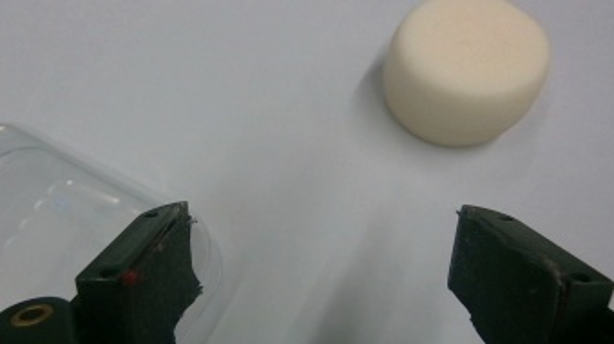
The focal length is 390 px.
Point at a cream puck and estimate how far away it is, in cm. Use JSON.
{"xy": [466, 71], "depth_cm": 15.2}
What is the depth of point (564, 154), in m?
0.18
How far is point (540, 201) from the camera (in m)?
0.17
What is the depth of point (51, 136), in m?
0.20
